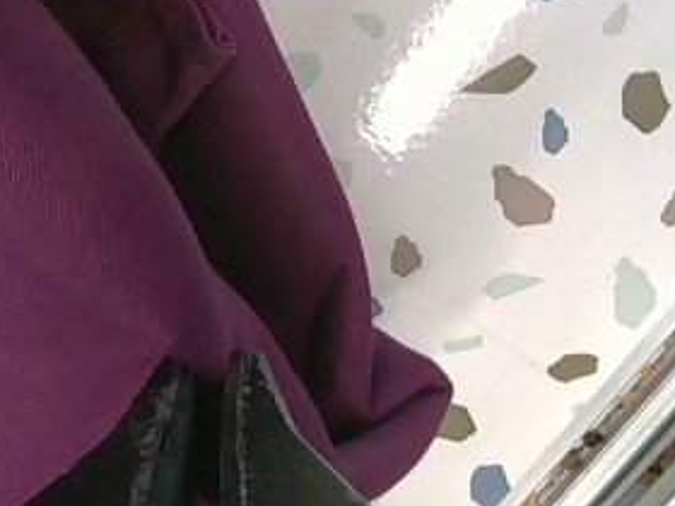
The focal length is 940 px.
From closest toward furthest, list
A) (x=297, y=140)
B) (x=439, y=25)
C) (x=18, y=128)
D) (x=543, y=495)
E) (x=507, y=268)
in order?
1. (x=18, y=128)
2. (x=297, y=140)
3. (x=439, y=25)
4. (x=507, y=268)
5. (x=543, y=495)

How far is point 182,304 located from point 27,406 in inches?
2.05

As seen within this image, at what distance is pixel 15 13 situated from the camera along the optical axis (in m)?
0.130

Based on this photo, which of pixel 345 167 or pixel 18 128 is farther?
pixel 345 167

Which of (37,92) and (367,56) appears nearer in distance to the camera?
(37,92)

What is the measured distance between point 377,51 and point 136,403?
0.139 meters

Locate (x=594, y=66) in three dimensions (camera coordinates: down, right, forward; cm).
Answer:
(-4.8, 6.5, 24.1)

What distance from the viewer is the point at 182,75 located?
17.4cm

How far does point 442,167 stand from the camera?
0.245 m

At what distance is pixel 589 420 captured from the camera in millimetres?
275

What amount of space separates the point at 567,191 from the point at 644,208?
22 millimetres

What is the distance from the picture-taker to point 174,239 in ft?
0.441

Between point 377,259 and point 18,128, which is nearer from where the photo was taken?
point 18,128

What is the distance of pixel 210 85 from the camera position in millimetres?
177

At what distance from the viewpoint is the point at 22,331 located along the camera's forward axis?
0.521 feet

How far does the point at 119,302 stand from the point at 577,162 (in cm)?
15.3

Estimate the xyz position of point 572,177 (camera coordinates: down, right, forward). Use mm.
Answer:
(-20, 61, 250)

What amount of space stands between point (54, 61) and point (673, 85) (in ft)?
0.558

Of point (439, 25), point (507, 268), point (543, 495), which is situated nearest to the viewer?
point (439, 25)

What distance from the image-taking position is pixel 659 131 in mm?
248

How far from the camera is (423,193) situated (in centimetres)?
24.7

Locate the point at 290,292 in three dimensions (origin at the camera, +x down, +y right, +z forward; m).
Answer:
(0.008, -0.010, 0.192)

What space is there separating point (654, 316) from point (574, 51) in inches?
3.08
